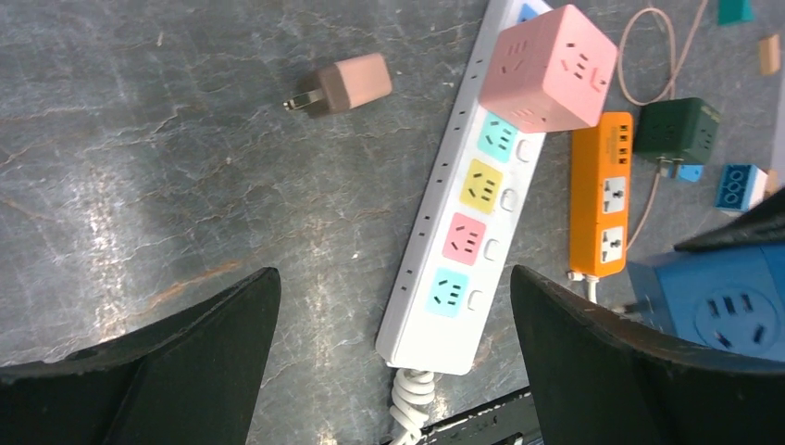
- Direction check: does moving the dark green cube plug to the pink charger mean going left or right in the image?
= left
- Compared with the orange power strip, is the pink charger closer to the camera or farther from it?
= closer
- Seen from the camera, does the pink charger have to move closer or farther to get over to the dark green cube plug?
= farther
